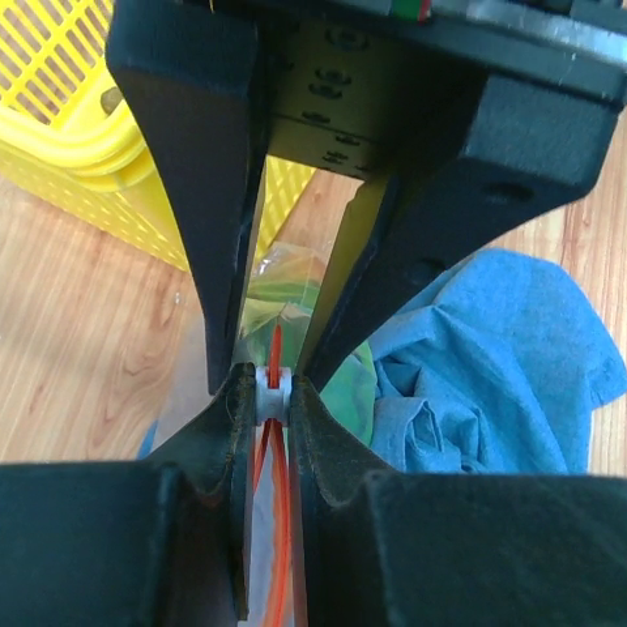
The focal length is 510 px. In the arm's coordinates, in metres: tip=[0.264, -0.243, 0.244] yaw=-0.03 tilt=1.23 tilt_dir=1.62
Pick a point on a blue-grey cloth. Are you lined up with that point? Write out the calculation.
Blue-grey cloth: at (498, 362)
Spot straight below the gripper: (343, 453)
Error right in the image ≈ 0.102 m
Error up in the image ≈ 0.050 m
Image right, in the arm's axes = (cos(yaw), sin(yaw)) = (cos(-0.03), sin(-0.03)) = (1.000, -0.030)
Image up, in the arm's axes = (-sin(yaw), cos(yaw)) = (0.030, 1.000)
Move = error right × image right + error up × image up = 0.102 × (1.000, -0.030) + 0.050 × (0.030, 1.000) = (0.103, 0.047) m
New position = tip + move = (0.264, -0.243) + (0.103, 0.047) = (0.367, -0.196) m
Length of the move = √(0.103² + 0.047²) = 0.113 m
Lined up (within 0.02 m)? 0.113 ≥ 0.02, so no
